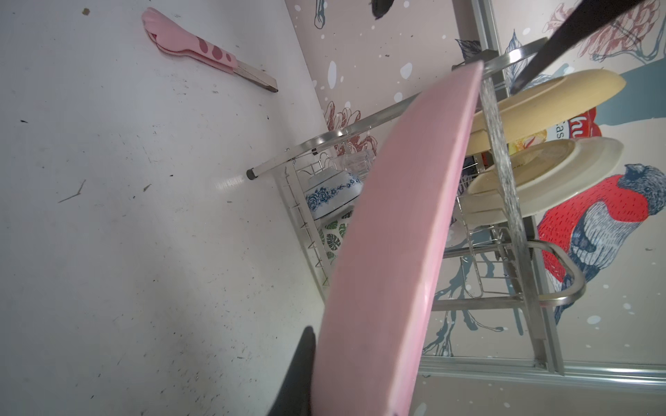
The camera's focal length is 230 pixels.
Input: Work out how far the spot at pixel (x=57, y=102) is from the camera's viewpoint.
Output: Roughly 20.0 centimetres.
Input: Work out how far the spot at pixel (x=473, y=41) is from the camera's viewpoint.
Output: Roughly 52.6 centimetres.
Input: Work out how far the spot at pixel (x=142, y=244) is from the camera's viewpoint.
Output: Roughly 23.0 centimetres.
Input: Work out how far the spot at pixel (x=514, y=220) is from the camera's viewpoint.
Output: Roughly 25.0 centimetres.
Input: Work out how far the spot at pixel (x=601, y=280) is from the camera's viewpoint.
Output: Roughly 57.6 centimetres.
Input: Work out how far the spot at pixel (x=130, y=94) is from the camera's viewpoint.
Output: Roughly 25.0 centimetres.
